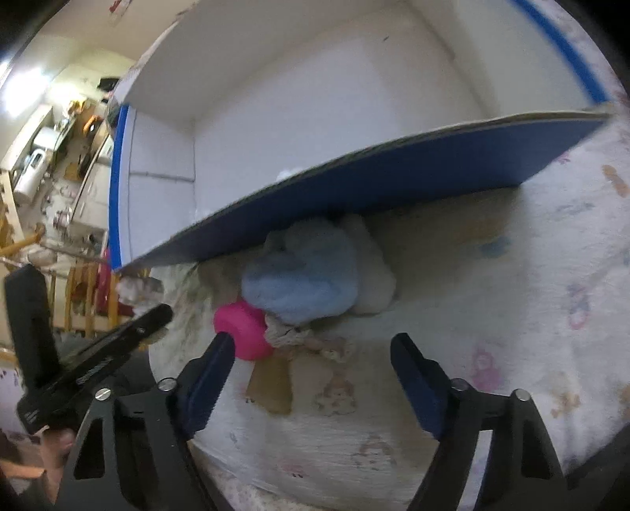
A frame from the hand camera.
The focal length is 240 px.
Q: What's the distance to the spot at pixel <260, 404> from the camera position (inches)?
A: about 7in
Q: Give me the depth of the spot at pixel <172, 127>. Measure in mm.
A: about 248mm
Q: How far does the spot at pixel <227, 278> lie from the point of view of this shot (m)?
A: about 0.23m
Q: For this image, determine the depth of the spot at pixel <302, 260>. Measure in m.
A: about 0.13m
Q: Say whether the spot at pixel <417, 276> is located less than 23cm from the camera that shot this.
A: yes
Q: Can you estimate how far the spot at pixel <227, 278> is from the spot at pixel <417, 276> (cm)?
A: about 18cm
